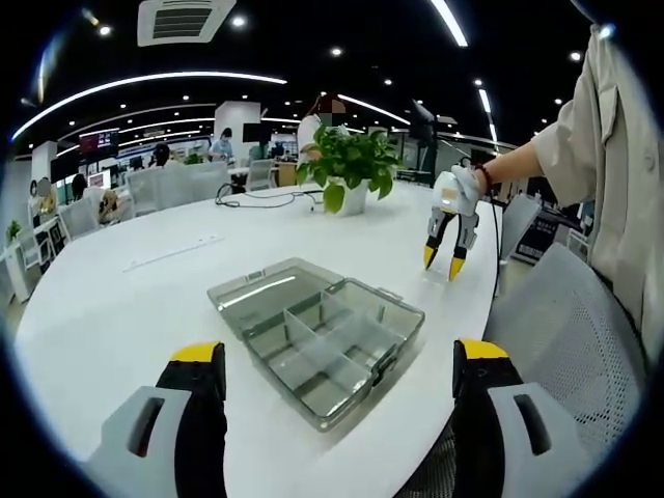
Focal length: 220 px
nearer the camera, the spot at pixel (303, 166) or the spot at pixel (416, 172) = spot at pixel (303, 166)
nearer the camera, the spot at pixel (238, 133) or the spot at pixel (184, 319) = spot at pixel (184, 319)
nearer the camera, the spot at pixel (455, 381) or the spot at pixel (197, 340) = spot at pixel (455, 381)
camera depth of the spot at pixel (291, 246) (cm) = 48.9
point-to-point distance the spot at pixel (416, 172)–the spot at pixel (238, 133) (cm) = 466.1
